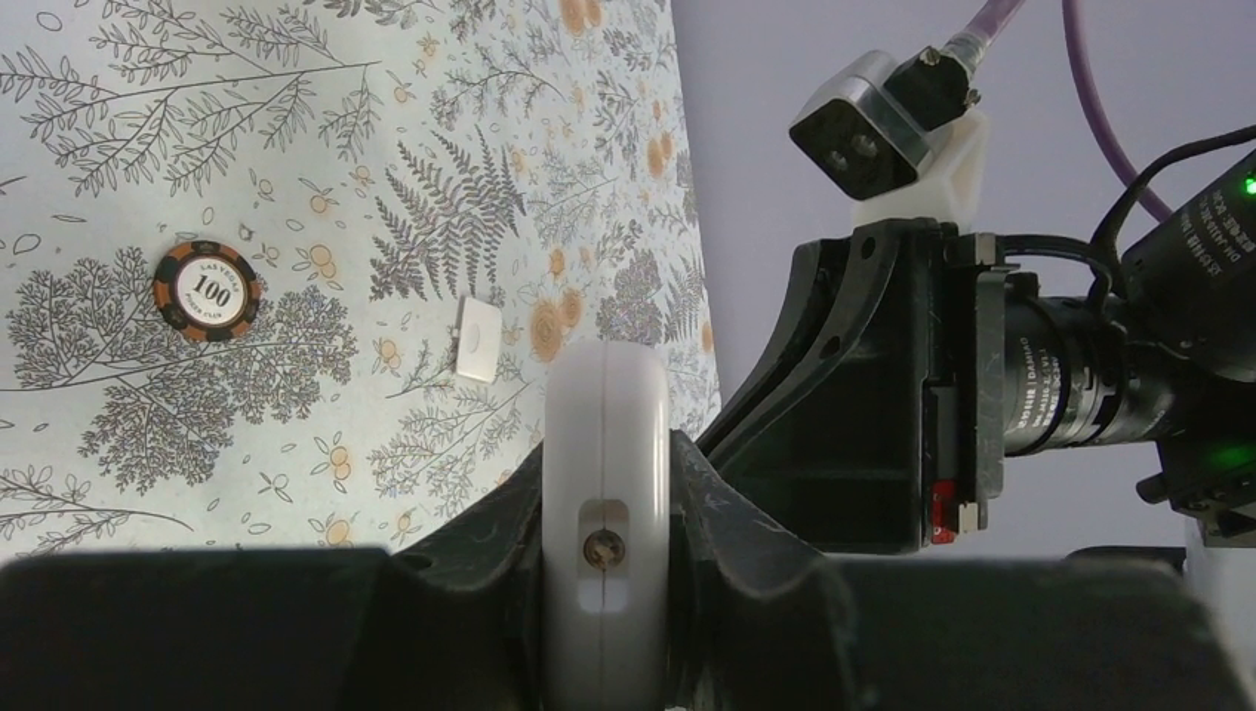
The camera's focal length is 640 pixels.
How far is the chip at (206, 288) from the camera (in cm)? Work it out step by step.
Real size ≈ 4.0 cm
Endpoints: (206, 240), (206, 341)
Apparent size = 341 − 240 = 101 px
Distance from the camera = focal length × real size / apparent size = 640 × 4.0 / 101 = 25.3 cm
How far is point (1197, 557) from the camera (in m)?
0.306
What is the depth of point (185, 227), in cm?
24.4
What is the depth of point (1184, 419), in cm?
22.3
